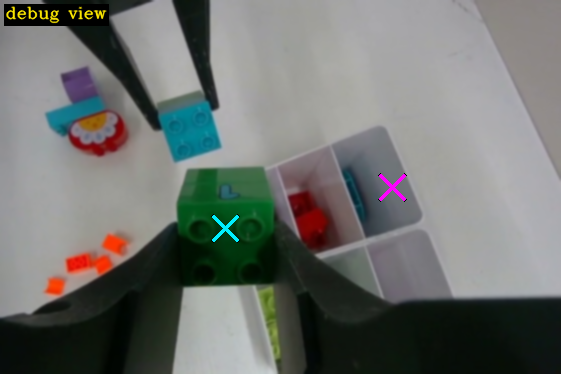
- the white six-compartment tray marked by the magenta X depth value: 36.4 cm
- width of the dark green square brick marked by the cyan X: 3.2 cm
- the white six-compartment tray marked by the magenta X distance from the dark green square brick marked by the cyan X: 27.5 cm
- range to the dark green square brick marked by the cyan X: 13.0 cm
